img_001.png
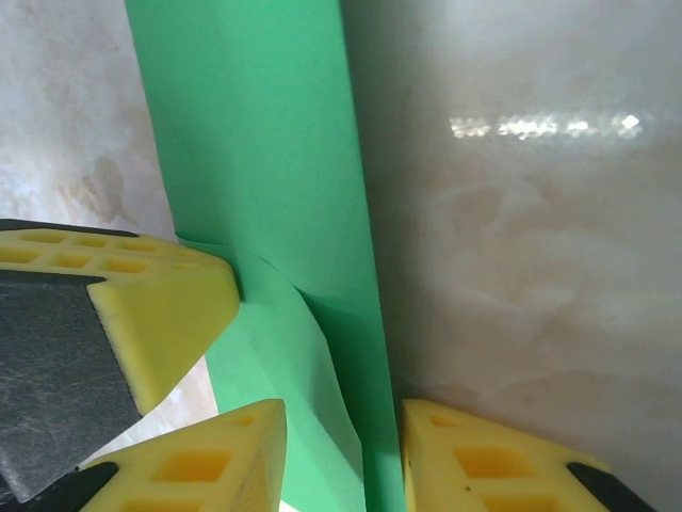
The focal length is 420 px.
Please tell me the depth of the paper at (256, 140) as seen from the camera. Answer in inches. 3.9in
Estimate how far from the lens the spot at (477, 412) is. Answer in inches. 3.3in
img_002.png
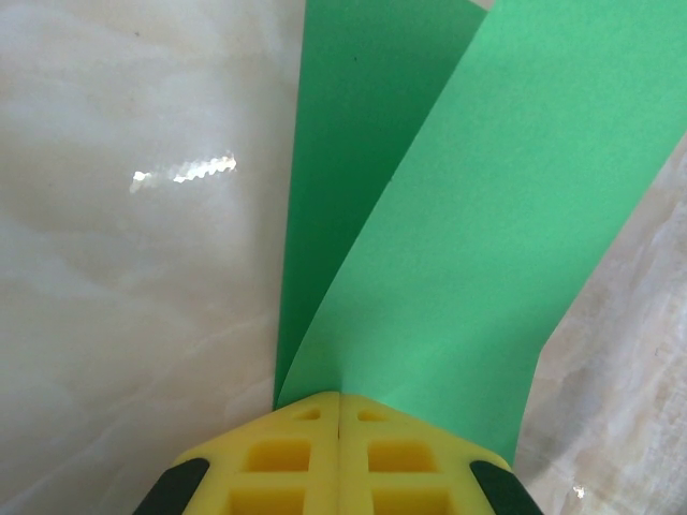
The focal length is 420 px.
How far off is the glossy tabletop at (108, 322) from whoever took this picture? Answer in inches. 2.5in
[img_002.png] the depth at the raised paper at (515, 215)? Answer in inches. 4.4in
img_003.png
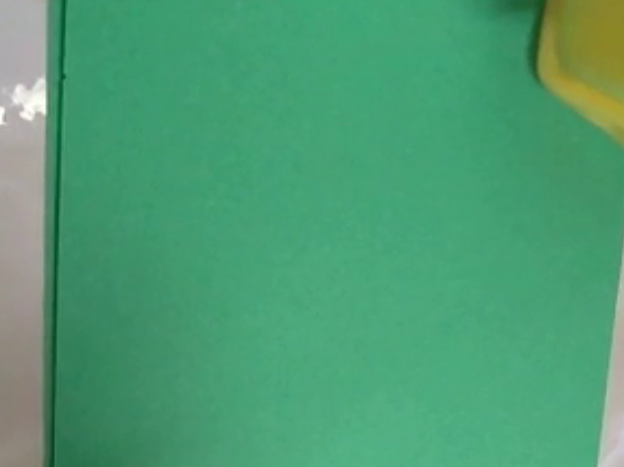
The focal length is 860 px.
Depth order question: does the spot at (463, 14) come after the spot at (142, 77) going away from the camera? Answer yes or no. yes
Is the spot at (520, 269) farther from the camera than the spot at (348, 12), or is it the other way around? the spot at (520, 269)
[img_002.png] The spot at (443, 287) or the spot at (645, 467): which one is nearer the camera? the spot at (443, 287)
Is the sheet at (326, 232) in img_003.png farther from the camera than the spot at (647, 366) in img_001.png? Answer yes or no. yes
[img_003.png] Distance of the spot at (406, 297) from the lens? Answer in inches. 4.3in
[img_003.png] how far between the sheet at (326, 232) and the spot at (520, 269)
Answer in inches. 1.5in
